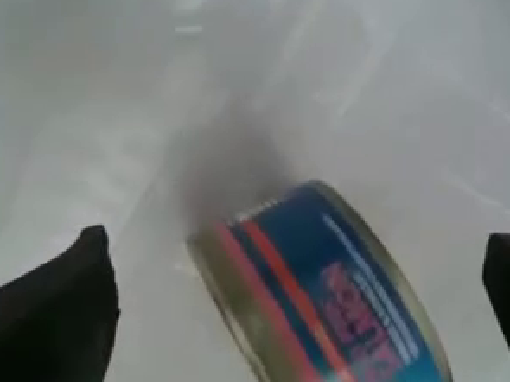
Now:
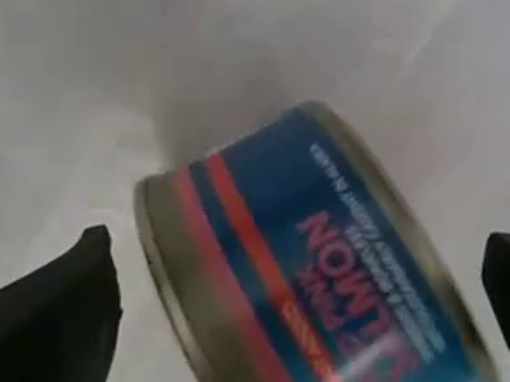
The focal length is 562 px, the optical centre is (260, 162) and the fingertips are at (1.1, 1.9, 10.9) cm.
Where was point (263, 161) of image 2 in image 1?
[290, 227]
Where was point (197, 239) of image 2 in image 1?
[248, 280]
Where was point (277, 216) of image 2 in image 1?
[304, 265]
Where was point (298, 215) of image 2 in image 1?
[319, 264]
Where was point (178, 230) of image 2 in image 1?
[233, 274]
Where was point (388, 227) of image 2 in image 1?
[380, 272]
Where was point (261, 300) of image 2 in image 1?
[296, 323]
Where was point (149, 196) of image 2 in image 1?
[204, 249]
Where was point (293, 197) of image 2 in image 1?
[314, 252]
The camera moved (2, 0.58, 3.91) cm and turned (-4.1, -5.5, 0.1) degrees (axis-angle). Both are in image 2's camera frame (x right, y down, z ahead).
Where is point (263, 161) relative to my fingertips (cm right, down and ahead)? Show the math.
Match in image 1: (290, 227)
Lens distortion: small
Without the rotation = (290, 227) rotated by (4.1, 5.5, -0.1) degrees = (344, 187)
Parallax in x = 344 - 263 = 81 px
Pixels from centre = 344 - 260 = 84 px
Depth = (focal length * move right - pixels from centre * move ahead) / parallax = (562 * 2 - 84 * 3.91) / 81 = (1124 - 328.44) / 81 = 795.56 / 81 = 9.8 cm
Right of the camera = (x - centre x) * depth / focal length = (263 - 260) * 9.8 / 562 = 0.1 cm
Down from the camera = (y - centre y) * depth / focal length = (161 - 162) * 9.8 / 562 = 0.0 cm
From the fingertips = (right, down, depth) - fingertips = (0.1, 0.0, 9.8) - (1.1, 1.9, 10.9) = (-1.0, -1.9, -1.1) cm
Would the fingertips close on that exact spot? no
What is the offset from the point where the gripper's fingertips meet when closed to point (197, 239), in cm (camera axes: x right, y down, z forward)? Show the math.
Match in image 1: (248, 280)
Lens distortion: small
Without the rotation = (248, 280) rotated by (4.1, 5.5, -0.1) degrees = (302, 239)
Parallax in x = 302 - 197 = 105 px
Pixels from centre = 302 - 260 = 42 px
Depth = (focal length * move right - pixels from centre * move ahead) / parallax = (562 * 2 - 42 * 3.91) / 105 = (1124 - 164.22) / 105 = 959.78 / 105 = 9.1 cm
Right of the camera = (x - centre x) * depth / focal length = (197 - 260) * 9.1 / 562 = -1.0 cm
Down from the camera = (y - centre y) * depth / focal length = (239 - 162) * 9.1 / 562 = 1.2 cm
From the fingertips = (right, down, depth) - fingertips = (-1.0, 1.2, 9.1) - (1.1, 1.9, 10.9) = (-2.1, -0.7, -1.8) cm
Would the fingertips close on that exact spot? maybe
